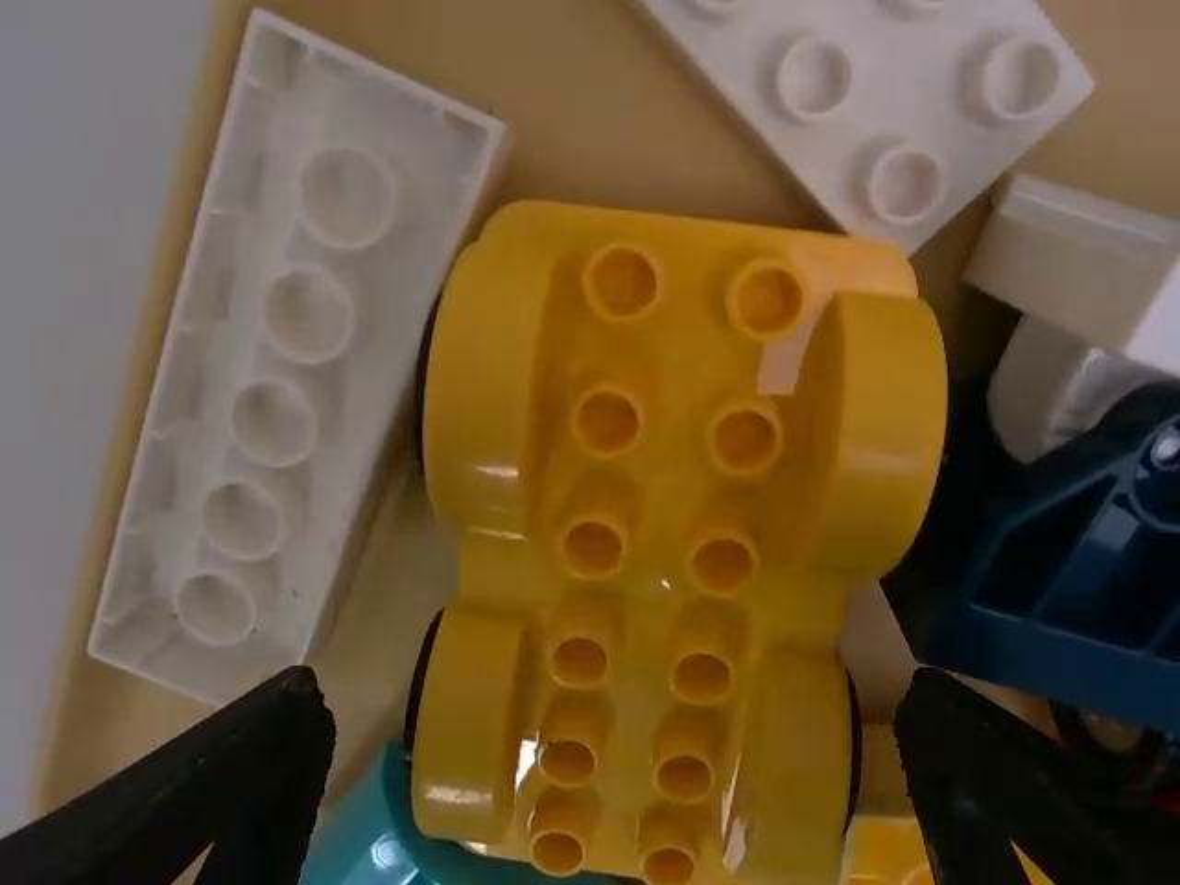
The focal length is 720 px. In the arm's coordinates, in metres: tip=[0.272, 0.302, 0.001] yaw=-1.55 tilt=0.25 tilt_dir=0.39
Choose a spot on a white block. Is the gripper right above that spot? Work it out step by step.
White block: at (275, 371)
Going straight down, the gripper lands at: (612, 688)
Gap right in the picture ≈ -0.049 m
Gap up in the picture ≈ 0.043 m
Picture right, in the arm's axes = (cos(yaw), sin(yaw)) = (cos(-1.55), sin(-1.55)) = (0.021, -1.000)
Picture up, in the arm's axes = (-sin(yaw), cos(yaw)) = (1.000, 0.021)
Move = gap right · picture right + gap up · picture up = -0.049 · (0.021, -1.000) + 0.043 · (1.000, 0.021) = (0.042, 0.050) m
Target = tip + move = (0.272, 0.302) + (0.042, 0.050) = (0.314, 0.352) m
Length of the move = √(0.042² + 0.050²) = 0.065 m
Lined up (within 0.02 m)? 0.065 ≥ 0.02, so no
